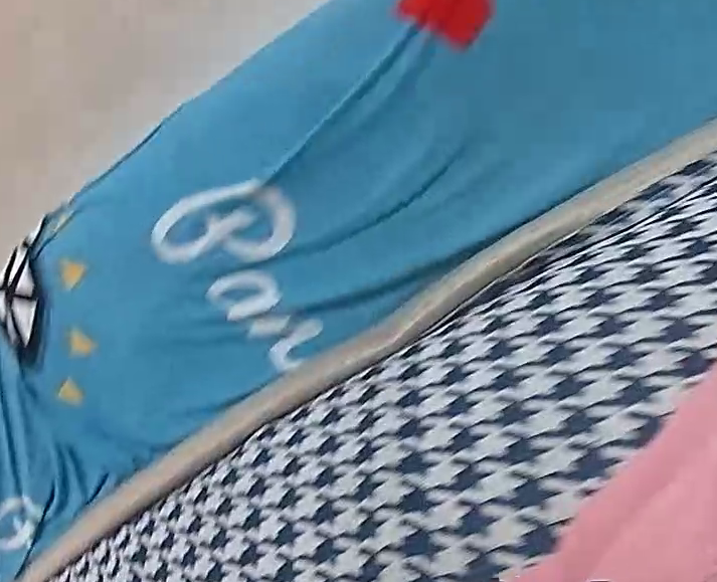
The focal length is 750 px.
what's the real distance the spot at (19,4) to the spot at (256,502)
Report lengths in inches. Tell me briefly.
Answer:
About 14.8 in apart.
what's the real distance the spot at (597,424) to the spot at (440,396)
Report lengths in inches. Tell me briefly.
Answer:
About 3.5 in apart.
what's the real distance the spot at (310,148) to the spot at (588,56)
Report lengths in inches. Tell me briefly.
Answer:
About 5.9 in apart.
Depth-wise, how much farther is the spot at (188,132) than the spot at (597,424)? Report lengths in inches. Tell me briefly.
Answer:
About 6.6 in further away.
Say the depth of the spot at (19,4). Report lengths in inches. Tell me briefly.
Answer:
Looks like 18.2 in.
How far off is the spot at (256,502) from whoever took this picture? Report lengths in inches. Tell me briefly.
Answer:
14.3 in from the camera.
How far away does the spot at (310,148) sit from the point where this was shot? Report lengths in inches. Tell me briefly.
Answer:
15.7 in, roughly.
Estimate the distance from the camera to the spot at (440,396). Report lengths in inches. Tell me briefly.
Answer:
It's about 13.0 in away.
